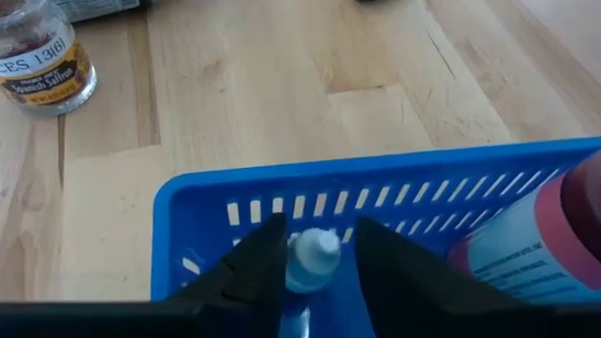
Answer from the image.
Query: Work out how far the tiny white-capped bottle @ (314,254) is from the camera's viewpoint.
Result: 10.5 centimetres.
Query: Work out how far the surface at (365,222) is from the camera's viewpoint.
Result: 10.2 centimetres.
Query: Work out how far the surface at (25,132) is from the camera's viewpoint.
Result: 16.2 centimetres.
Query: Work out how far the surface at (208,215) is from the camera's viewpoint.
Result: 10.6 centimetres.
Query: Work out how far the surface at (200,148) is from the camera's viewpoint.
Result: 16.8 centimetres.
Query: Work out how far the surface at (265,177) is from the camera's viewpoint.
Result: 9.9 centimetres.
